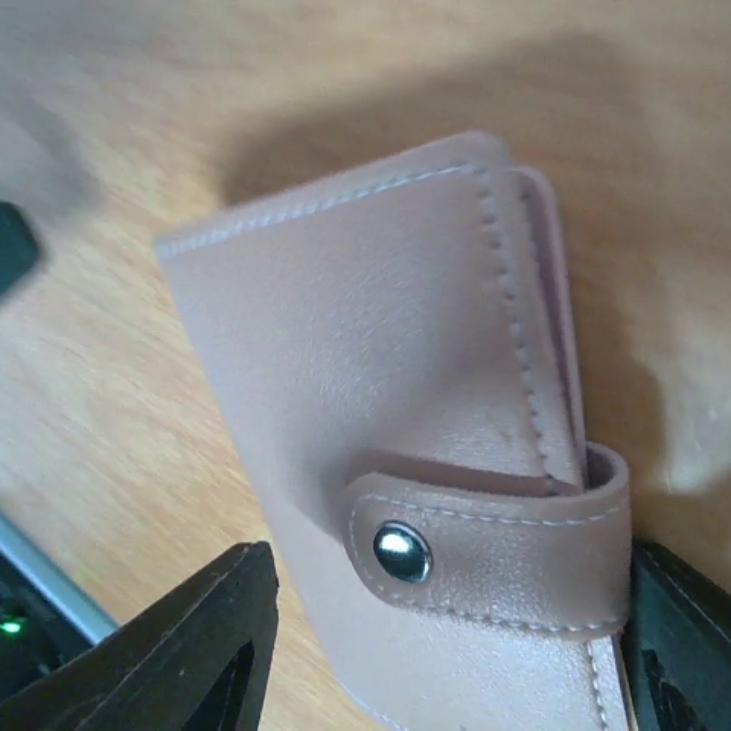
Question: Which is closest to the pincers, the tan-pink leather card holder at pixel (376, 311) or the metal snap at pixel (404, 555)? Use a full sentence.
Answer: If you compare the tan-pink leather card holder at pixel (376, 311) and the metal snap at pixel (404, 555), the one nearest the gripper jaws is the metal snap.

